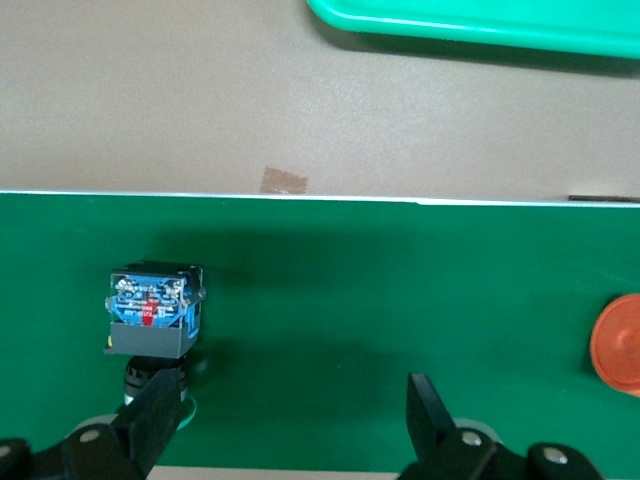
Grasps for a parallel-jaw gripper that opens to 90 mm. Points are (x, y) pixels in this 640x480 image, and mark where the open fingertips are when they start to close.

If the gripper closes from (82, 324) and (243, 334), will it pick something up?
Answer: Yes

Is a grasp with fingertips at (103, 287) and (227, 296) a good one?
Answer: Yes

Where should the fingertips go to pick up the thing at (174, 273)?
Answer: [[87, 305], [244, 316]]

